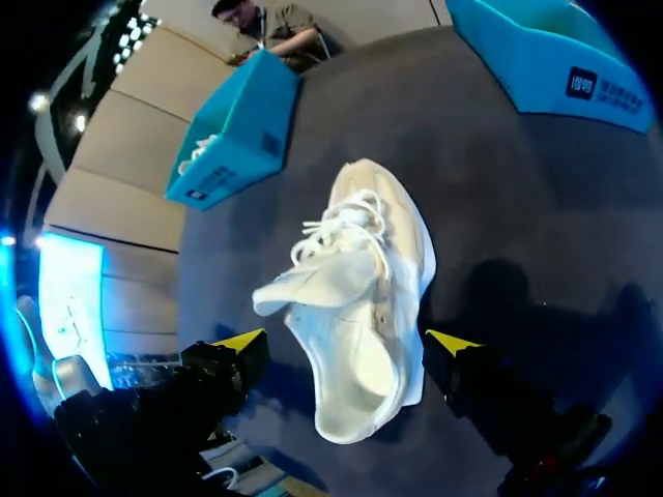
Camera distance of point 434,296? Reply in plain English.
Somewhere near 0.221 m.

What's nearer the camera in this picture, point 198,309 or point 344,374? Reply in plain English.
Point 344,374 sits closer.

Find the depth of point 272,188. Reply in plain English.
0.384 m or so.

